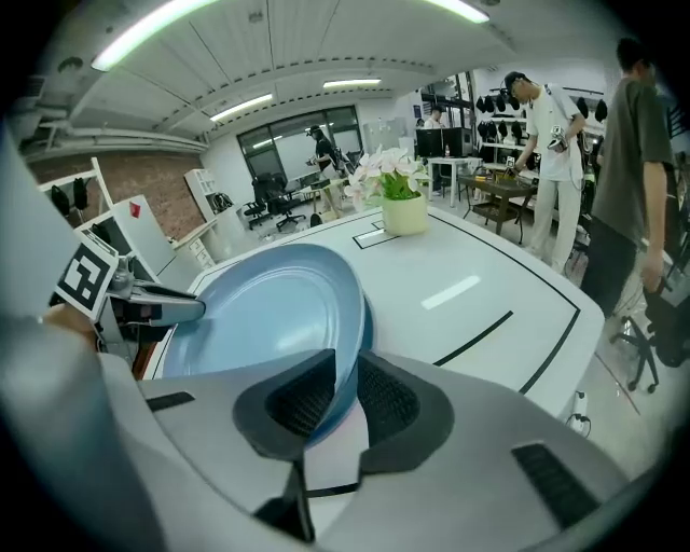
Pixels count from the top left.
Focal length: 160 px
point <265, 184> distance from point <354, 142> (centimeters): 334
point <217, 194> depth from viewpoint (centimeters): 313
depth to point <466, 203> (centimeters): 237
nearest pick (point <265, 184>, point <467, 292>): point <467, 292>
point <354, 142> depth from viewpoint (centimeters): 439
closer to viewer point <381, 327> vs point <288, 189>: point <381, 327>
